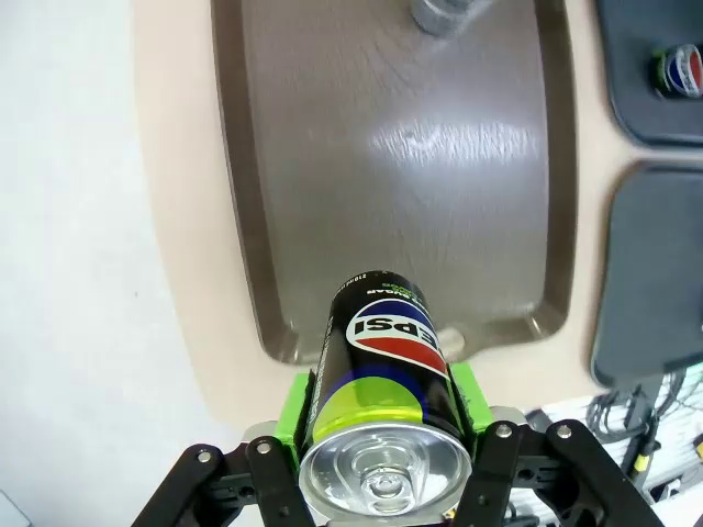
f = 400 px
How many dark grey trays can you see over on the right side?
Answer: Two
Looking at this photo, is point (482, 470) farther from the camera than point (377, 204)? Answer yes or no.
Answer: no
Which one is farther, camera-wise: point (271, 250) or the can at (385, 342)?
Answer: point (271, 250)
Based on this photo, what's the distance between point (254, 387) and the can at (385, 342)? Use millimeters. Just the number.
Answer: 296
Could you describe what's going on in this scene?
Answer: A gripper with black arms and green pads is holding a black Pepsi can over a light-coloured surface. A brown tray with a clear object near its far edge lies ahead, and two dark trays sit to the right, one with another can in it. Some cables are visible in the lower right corner.
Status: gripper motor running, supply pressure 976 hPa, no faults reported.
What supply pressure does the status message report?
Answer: The status message reports a supply pressure of 976 hPa.
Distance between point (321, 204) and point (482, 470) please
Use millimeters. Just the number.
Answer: 273
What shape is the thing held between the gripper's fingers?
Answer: A cylinder
